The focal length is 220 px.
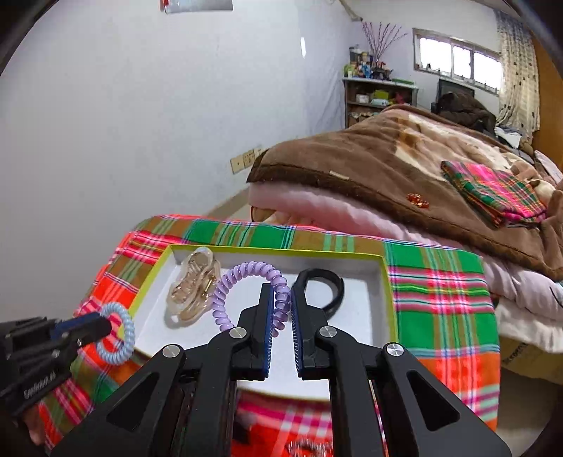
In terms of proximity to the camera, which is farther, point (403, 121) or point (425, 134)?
point (403, 121)

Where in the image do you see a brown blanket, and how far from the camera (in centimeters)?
(369,158), 44.8 centimeters

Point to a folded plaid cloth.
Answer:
(493, 193)

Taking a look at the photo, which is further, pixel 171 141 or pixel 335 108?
pixel 335 108

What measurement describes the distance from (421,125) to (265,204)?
822 millimetres

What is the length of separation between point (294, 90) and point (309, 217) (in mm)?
1291

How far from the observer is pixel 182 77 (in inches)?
27.22

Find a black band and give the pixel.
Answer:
[334, 291]

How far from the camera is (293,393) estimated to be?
0.155 meters

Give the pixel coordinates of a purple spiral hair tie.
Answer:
(246,274)

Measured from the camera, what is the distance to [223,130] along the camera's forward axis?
995 millimetres

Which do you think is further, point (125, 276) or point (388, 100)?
point (388, 100)

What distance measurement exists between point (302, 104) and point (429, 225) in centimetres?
142.2

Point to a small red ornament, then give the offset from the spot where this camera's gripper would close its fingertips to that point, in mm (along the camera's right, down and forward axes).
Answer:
[416,200], offset (287, -111, 257)

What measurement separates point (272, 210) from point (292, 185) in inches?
3.19

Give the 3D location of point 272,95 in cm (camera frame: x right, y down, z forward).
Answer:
(-4.3, -87.3, 114.4)

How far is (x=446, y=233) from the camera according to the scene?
0.310 metres

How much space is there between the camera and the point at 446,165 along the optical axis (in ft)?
1.545

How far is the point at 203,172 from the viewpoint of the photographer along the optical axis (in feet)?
3.300

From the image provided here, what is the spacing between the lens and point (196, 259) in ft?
0.811

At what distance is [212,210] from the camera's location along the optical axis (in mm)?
1137

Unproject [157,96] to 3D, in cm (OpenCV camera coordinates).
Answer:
(-50.6, -57.9, 65.0)
